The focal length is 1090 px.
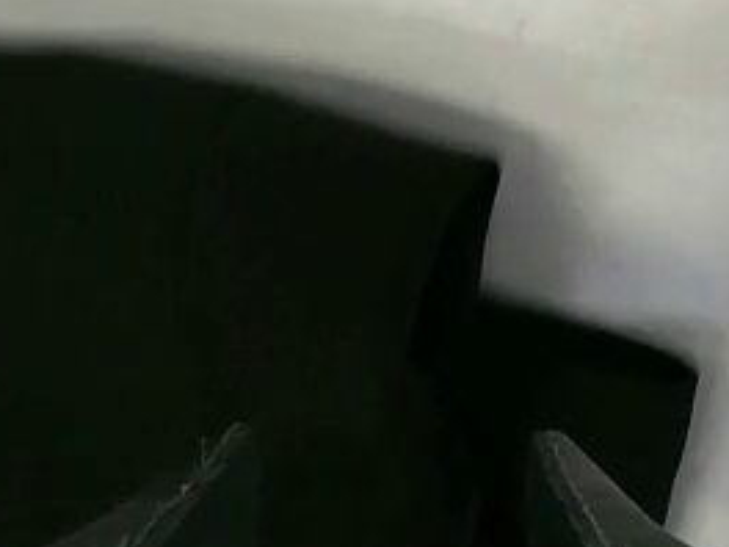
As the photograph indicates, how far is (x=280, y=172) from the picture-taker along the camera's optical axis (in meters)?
0.21

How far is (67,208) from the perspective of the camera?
237mm

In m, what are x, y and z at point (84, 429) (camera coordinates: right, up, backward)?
(-0.064, -0.036, -0.250)

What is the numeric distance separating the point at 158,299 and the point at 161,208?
0.02 m

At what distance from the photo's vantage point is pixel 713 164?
187 mm

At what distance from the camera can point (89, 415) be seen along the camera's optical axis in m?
0.25

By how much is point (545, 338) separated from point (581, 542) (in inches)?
4.40

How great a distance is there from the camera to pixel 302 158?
0.21m

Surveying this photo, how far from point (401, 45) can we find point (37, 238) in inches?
3.66

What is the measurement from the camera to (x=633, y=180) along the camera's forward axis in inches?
7.70

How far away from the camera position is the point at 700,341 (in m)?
0.20

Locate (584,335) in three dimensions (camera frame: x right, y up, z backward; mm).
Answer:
(43, -12, -208)

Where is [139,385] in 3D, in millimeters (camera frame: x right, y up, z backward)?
(-49, -25, -239)

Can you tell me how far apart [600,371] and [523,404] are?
0.02m

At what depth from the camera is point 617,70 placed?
0.19 metres

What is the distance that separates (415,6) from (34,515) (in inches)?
5.94

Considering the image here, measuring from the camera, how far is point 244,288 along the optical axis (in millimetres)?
218

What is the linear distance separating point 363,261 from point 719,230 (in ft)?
0.21
